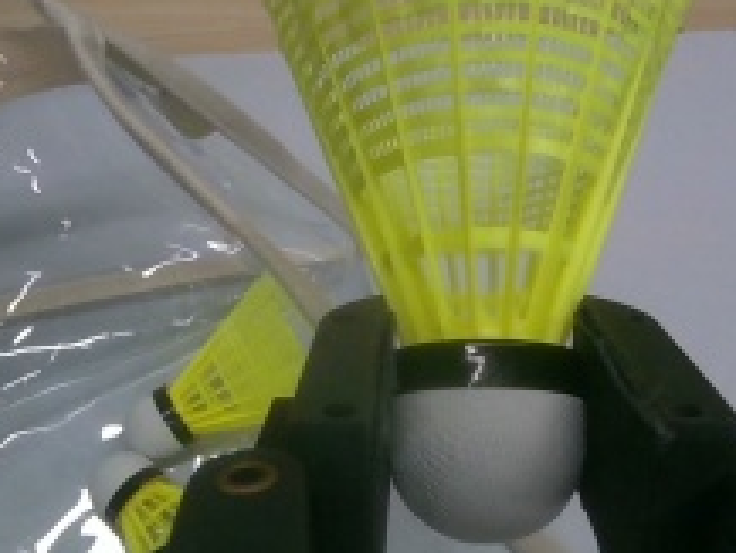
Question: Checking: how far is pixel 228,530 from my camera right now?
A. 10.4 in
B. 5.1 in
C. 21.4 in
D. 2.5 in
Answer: D

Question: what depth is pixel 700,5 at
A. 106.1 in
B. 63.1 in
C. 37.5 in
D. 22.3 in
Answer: D

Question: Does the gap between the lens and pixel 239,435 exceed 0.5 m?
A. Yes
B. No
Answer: B

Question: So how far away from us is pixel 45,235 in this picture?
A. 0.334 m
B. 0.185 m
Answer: A

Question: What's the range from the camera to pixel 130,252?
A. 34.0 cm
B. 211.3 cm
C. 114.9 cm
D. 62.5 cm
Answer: A

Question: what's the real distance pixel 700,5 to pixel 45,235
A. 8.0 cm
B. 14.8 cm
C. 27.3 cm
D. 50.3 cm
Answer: D

